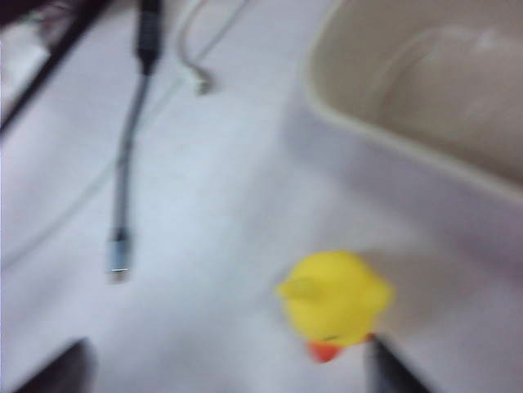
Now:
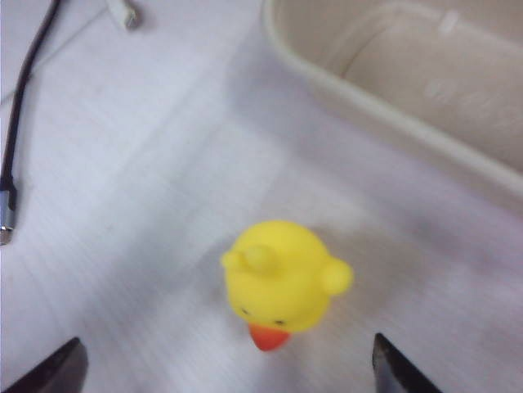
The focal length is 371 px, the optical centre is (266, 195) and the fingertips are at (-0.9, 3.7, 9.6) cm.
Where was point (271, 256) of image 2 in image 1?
[315, 287]
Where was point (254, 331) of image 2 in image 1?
[308, 345]
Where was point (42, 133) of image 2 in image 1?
[144, 190]
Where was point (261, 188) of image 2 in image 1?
[315, 220]
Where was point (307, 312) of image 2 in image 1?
[351, 329]
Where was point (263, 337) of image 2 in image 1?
[318, 351]
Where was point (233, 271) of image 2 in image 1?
[286, 299]
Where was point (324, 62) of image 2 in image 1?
[362, 101]
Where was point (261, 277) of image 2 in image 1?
[310, 303]
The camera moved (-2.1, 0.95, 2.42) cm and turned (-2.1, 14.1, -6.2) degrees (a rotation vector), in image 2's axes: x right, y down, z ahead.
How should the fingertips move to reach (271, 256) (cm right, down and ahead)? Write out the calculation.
Same point in image 1: (315, 287)
Lens distortion: small
With the camera's turn undone = (315, 287) rotated by (2.1, -14.1, 6.2) degrees = (214, 273)
Shift in x = 214 − 271 = -57 px
Pixels from centre = 214 − 266 = -52 px
Depth = (focal length × move right − pixels from centre × move ahead) / shift = (371 × (-2.1) − (-52) × 2.42) / (-57) = (-779.1 − (-125.84)) / (-57) = -653.26 / (-57) = 11.5 cm
Right of the camera = (x − centre x) × depth / focal length = (271 − 266) × 11.5 / 371 = 0.2 cm
Down from the camera = (y − centre y) × depth / focal length = (256 − 195) × 11.5 / 371 = 1.9 cm
From the fingertips = (right, down, depth) − fingertips = (0.2, 1.9, 11.5) − (-0.9, 3.7, 9.6) = (1.1, -1.8, 1.9) cm
If I closed now, would that point be between the fingertips? no
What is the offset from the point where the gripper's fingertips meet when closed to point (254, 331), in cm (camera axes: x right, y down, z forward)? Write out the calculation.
Same point in image 1: (308, 345)
Lens distortion: small
With the camera's turn undone = (308, 345) rotated by (2.1, -14.1, 6.2) degrees = (201, 329)
Shift in x = 201 − 254 = -53 px
Pixels from centre = 201 − 266 = -65 px
Depth = (focal length × move right − pixels from centre × move ahead) / shift = (371 × (-2.1) − (-65) × 2.42) / (-53) = (-779.1 − (-157.3)) / (-53) = -621.8 / (-53) = 11.7 cm
Right of the camera = (x − centre x) × depth / focal length = (254 − 266) × 11.7 / 371 = -0.4 cm
Down from the camera = (y − centre y) × depth / focal length = (331 − 195) × 11.7 / 371 = 4.3 cm
From the fingertips = (right, down, depth) − fingertips = (-0.4, 4.3, 11.7) − (-0.9, 3.7, 9.6) = (0.5, 0.6, 2.1) cm
If I closed now, would that point be between the fingertips? no
